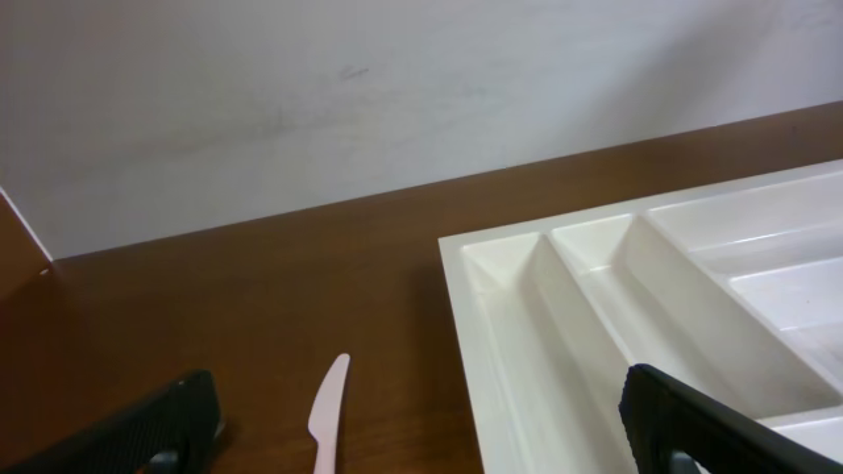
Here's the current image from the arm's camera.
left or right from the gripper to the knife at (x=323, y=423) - left
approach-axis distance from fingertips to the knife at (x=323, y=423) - 0.14 metres
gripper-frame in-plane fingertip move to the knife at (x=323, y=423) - left by 0.07 metres and down by 0.18 metres
